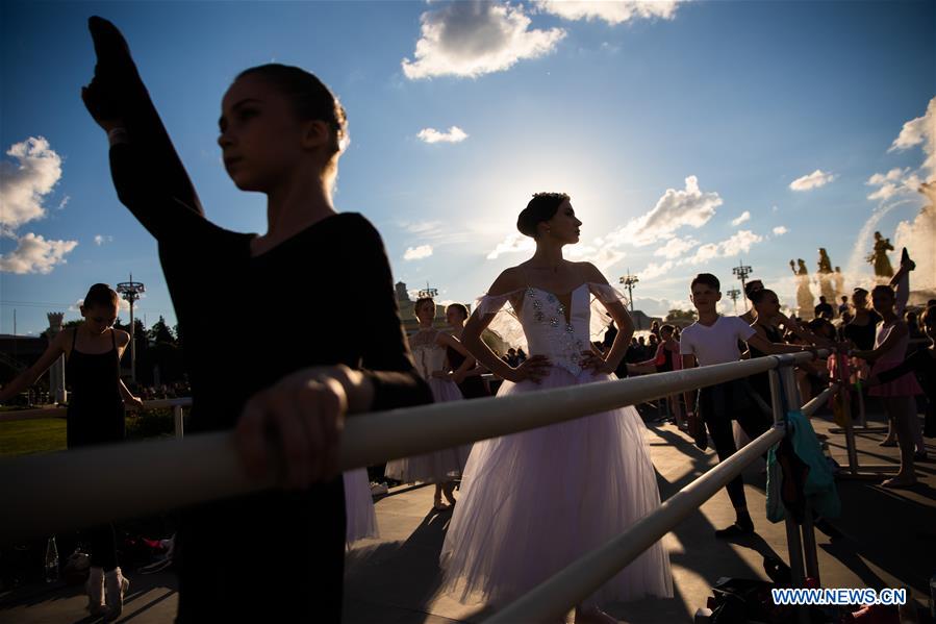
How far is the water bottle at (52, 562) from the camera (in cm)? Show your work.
Opposite edges: (52, 537), (51, 582)
Physical size ≈ 34.6 cm
Size in the image = √((52 − 51)² + (582 − 537)²) = 45 px
Focal length ≈ 580 px
Distance from the camera = focal length × physical size ÷ size in the image = 580 × 34.6 ÷ 45 = 446.0 cm
